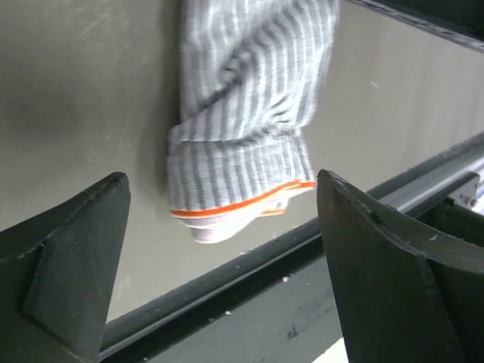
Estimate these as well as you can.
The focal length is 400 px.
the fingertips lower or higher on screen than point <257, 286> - Higher
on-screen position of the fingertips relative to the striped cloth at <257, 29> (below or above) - Below
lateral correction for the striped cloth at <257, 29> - Right
